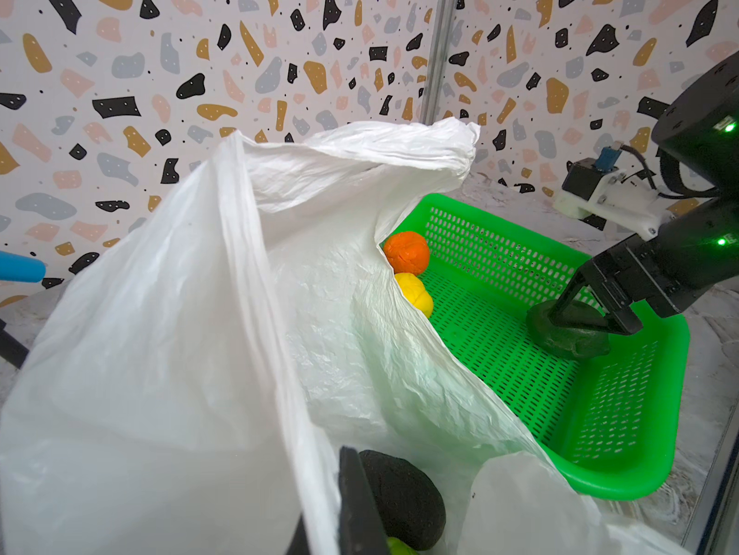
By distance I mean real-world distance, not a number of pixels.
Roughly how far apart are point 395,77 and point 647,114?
463 millimetres

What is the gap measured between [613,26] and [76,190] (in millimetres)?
868

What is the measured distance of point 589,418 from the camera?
0.33 m

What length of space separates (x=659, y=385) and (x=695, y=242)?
0.378 ft

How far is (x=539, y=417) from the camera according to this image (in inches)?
13.97

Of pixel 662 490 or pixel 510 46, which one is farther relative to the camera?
pixel 510 46

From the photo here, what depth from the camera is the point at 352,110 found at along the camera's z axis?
684mm

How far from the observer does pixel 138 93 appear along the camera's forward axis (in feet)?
1.36

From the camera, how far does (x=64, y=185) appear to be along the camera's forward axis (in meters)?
0.40

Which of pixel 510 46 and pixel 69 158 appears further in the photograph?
pixel 510 46

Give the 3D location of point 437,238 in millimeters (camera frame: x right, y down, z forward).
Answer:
(104, -56, 504)

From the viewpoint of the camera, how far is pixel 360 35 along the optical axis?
612mm

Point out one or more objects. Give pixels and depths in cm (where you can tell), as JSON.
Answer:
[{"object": "light-green fruit", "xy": [400, 544]}, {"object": "dark avocado", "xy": [404, 500], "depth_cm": 23.6}]

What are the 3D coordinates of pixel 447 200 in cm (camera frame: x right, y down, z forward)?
(11.4, -10.7, 47.8)

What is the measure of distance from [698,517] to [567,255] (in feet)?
0.86

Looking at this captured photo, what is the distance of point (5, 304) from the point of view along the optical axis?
40.7 centimetres

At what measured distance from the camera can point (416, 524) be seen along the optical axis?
230mm

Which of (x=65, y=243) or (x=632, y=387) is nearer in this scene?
(x=632, y=387)
